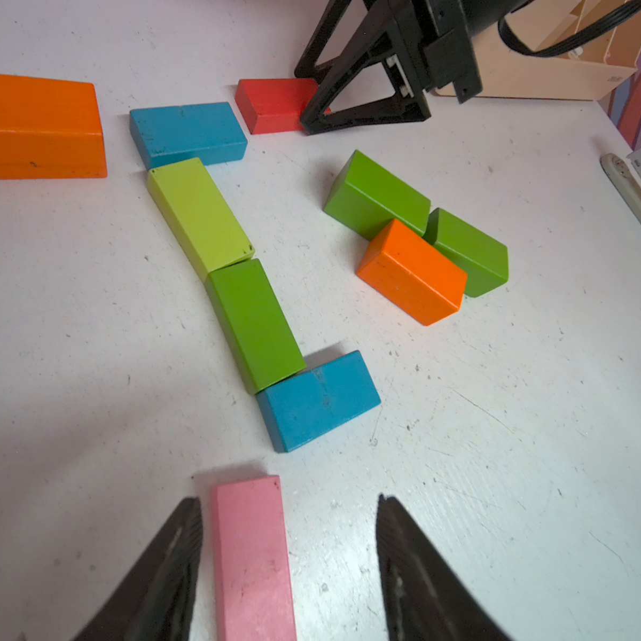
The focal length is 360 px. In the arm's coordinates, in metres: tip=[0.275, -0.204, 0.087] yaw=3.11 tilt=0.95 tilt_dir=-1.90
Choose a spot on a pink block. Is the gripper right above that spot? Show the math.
Pink block: pixel (250, 546)
Where the gripper would land: (230, 507)
Offset right in the picture ≈ 0.008 m
Offset up in the picture ≈ -0.014 m
Picture right, in the arm's axes = (cos(yaw), sin(yaw)) = (cos(3.11), sin(3.11)) = (-1.000, 0.032)
Picture up, in the arm's axes = (-sin(yaw), cos(yaw)) = (-0.032, -1.000)
Move = offset right * picture right + offset up * picture up = 0.008 * (-1.000, 0.032) + (-0.014) * (-0.032, -1.000) = (-0.008, 0.014) m
Goal = tip + move = (0.275, -0.204) + (-0.008, 0.014) = (0.267, -0.190) m
Length of the move = sqrt((-0.008)^2 + 0.014^2) = 0.016 m
Lined up (within 0.02 m)? 0.016 < 0.02, so yes
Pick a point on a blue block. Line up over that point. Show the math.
Blue block: pixel (318, 399)
Where the gripper would land: (230, 507)
Offset right in the picture ≈ 0.041 m
Offset up in the picture ≈ 0.043 m
Picture right, in the arm's axes = (cos(yaw), sin(yaw)) = (cos(3.11), sin(3.11)) = (-1.000, 0.032)
Picture up, in the arm's axes = (-sin(yaw), cos(yaw)) = (-0.032, -1.000)
Move = offset right * picture right + offset up * picture up = 0.041 * (-1.000, 0.032) + 0.043 * (-0.032, -1.000) = (-0.042, -0.042) m
Goal = tip + move = (0.275, -0.204) + (-0.042, -0.042) = (0.233, -0.246) m
Length of the move = sqrt((-0.042)^2 + (-0.042)^2) = 0.059 m
Lined up before moving (within 0.02 m)? 0.059 >= 0.02, so no
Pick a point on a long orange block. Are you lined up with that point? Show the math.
Long orange block: pixel (19, 127)
Where the gripper would land: (230, 507)
Offset right in the picture ≈ -0.104 m
Offset up in the picture ≈ 0.135 m
Picture right, in the arm's axes = (cos(yaw), sin(yaw)) = (cos(3.11), sin(3.11)) = (-1.000, 0.032)
Picture up, in the arm's axes = (-sin(yaw), cos(yaw)) = (-0.032, -1.000)
Move = offset right * picture right + offset up * picture up = -0.104 * (-1.000, 0.032) + 0.135 * (-0.032, -1.000) = (0.100, -0.138) m
Goal = tip + move = (0.275, -0.204) + (0.100, -0.138) = (0.375, -0.342) m
Length of the move = sqrt(0.100^2 + (-0.138)^2) = 0.170 m
Lined up (within 0.02 m)? 0.170 >= 0.02, so no
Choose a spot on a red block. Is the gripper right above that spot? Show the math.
Red block: pixel (272, 103)
Where the gripper would land: (230, 507)
Offset right in the picture ≈ 0.010 m
Offset up in the picture ≈ 0.218 m
Picture right, in the arm's axes = (cos(yaw), sin(yaw)) = (cos(3.11), sin(3.11)) = (-1.000, 0.032)
Picture up, in the arm's axes = (-sin(yaw), cos(yaw)) = (-0.032, -1.000)
Move = offset right * picture right + offset up * picture up = 0.010 * (-1.000, 0.032) + 0.218 * (-0.032, -1.000) = (-0.017, -0.218) m
Goal = tip + move = (0.275, -0.204) + (-0.017, -0.218) = (0.258, -0.422) m
Length of the move = sqrt((-0.017)^2 + (-0.218)^2) = 0.219 m
Lined up (within 0.02 m)? 0.219 >= 0.02, so no
